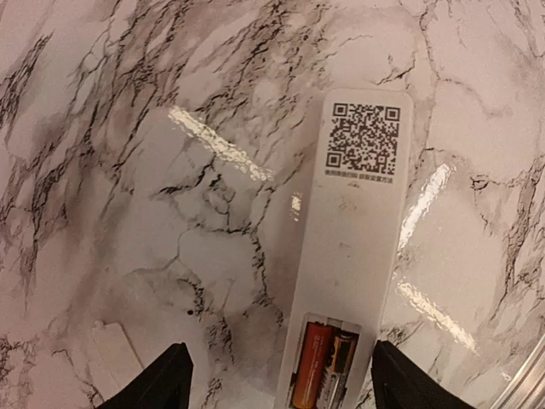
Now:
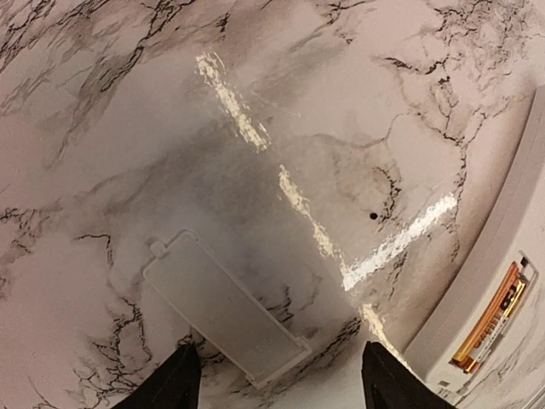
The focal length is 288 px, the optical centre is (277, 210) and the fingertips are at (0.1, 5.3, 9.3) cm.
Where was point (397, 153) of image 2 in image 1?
[190, 263]
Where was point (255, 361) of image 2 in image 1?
out of view
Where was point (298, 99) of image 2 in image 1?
[116, 250]
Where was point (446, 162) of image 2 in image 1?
[238, 252]
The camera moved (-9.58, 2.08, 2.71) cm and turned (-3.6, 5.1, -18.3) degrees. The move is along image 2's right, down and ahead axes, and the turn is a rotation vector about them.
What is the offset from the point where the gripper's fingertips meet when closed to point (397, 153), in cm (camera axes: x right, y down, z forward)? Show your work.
In image 1: (190, 263)
Lens distortion: small
With the camera's turn undone = (190, 263) rotated by (3.6, -5.1, 18.3) degrees = (152, 211)
Shift in x = 152 − 397 = -245 px
Pixels from centre = 152 − 277 = -125 px
Depth = (focal length × move right − pixels from centre × move ahead) ÷ shift = (288 × (-9.58) − (-125) × 2.71) ÷ (-245) = (-2759.04 − (-338.75)) ÷ (-245) = -2420.29 ÷ (-245) = 9.9 cm
Right of the camera ≈ 4.4 cm
Down from the camera ≈ -2.1 cm
Offset = (right, down, depth) − fingertips = (4.4, -2.1, 9.9) − (0.1, 5.3, 9.3) = (4.3, -7.4, 0.6) cm
Would the fingertips close on that exact spot? no
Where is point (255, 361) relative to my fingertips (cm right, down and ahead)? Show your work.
In image 1: out of view, so can't triangulate
Depth by eye ≈ 9.8 cm
Right of the camera ≈ -0.8 cm
Down from the camera ≈ 5.7 cm
Offset = (right, down, depth) − fingertips = (-0.8, 5.7, 9.8) − (0.1, 5.3, 9.3) = (-0.9, 0.4, 0.5) cm
Would the fingertips close on that exact spot? yes
